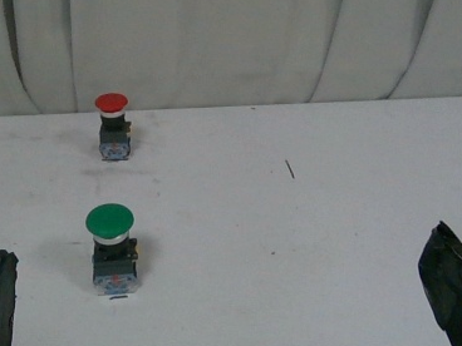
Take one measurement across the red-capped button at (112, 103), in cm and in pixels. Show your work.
Physical span ≈ 3.6 cm
Endpoints: (96, 103), (127, 103)
Apparent span = 127 − 96 = 31 px
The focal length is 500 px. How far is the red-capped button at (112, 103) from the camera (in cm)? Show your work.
Depth = focal length × physical span ÷ apparent span = 500 × 3.6 ÷ 31 = 58.1 cm
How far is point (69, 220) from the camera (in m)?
0.514
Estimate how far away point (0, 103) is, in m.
0.697
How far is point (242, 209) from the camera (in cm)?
52.0
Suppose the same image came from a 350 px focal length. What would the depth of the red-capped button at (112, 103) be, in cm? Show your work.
Depth = focal length × physical span ÷ apparent span = 350 × 3.6 ÷ 31 = 40.6 cm
